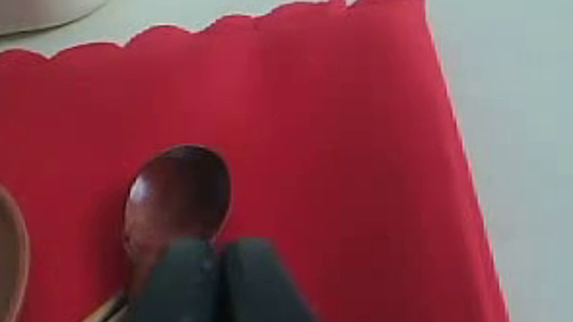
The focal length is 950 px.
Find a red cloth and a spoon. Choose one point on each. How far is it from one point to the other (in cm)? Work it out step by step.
Red cloth: at (321, 99), depth ≈ 38.9 cm
Spoon: at (179, 198), depth ≈ 35.7 cm
Offset in the image plane ≈ 6.7 cm
Depth offset = 38.9 − 35.7 = 3.2 cm
Distance = √(offset in the image plane² + depth offset²) = √(6.7² + 3.2²) = 7.4 cm
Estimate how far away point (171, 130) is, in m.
0.397
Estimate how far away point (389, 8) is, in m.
0.423
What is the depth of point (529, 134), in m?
0.360
